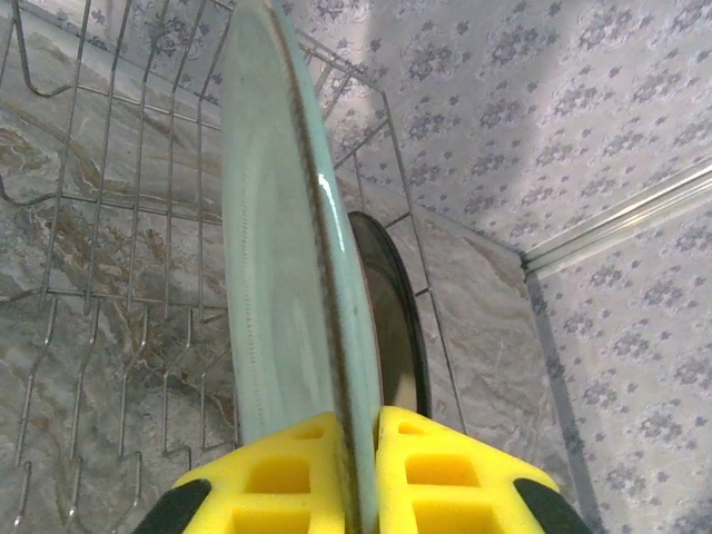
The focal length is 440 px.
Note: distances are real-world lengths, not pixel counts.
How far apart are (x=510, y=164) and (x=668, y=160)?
0.730 feet

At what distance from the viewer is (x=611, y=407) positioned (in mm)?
635

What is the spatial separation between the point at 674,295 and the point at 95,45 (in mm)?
772

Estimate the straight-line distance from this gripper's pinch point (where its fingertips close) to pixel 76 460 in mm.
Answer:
263

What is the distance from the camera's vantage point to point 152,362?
0.322m

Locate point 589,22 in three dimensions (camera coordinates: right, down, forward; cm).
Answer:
(23.0, -24.3, 42.7)

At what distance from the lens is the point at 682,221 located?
0.627 m

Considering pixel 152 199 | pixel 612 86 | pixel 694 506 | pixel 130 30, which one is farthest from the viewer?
pixel 694 506

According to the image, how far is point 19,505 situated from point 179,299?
0.161 metres

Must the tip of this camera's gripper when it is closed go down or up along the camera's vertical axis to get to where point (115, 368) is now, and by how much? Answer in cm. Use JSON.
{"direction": "down", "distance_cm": 3.6}

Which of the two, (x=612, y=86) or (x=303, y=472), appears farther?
(x=612, y=86)

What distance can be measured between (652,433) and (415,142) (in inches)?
19.86

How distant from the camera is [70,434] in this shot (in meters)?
0.274

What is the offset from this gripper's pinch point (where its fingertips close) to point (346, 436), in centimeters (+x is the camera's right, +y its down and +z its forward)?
(-0.3, -1.0, -2.9)

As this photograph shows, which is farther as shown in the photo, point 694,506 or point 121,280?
point 694,506

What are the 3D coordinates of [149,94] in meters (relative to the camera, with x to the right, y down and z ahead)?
(-0.206, -0.172, 0.427)

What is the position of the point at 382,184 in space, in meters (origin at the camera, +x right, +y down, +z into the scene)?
(0.035, -0.119, 0.620)

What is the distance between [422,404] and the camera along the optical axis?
0.190 m

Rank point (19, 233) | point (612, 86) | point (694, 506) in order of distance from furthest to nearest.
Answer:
point (694, 506)
point (612, 86)
point (19, 233)

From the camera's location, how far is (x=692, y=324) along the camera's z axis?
0.582m

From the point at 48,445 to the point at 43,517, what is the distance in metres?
0.040

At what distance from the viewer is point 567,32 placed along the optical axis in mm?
435

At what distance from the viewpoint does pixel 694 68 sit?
476 millimetres

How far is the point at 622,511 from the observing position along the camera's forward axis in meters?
0.585

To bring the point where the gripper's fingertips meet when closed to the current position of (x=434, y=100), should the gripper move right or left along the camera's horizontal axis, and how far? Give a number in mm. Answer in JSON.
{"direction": "right", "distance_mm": 88}

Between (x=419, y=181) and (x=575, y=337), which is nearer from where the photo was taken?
(x=419, y=181)

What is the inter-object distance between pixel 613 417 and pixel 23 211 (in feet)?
2.426
